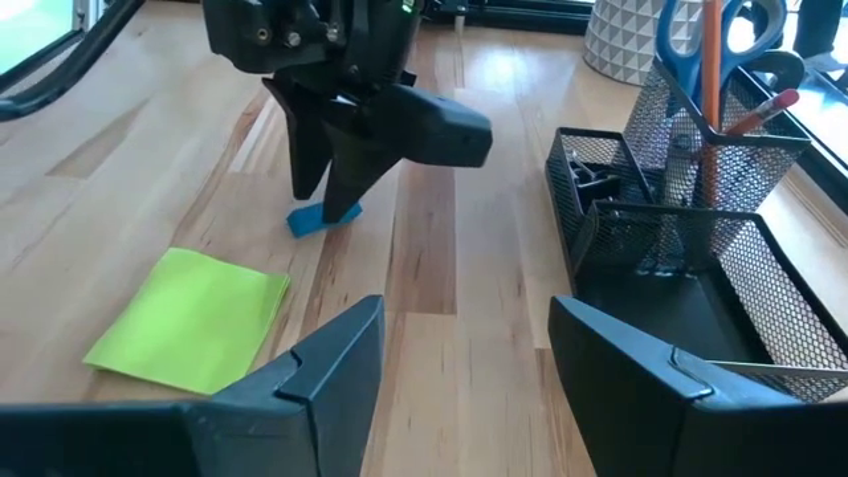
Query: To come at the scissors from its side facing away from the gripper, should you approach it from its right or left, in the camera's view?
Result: right
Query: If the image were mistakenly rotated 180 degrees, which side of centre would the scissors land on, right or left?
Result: left
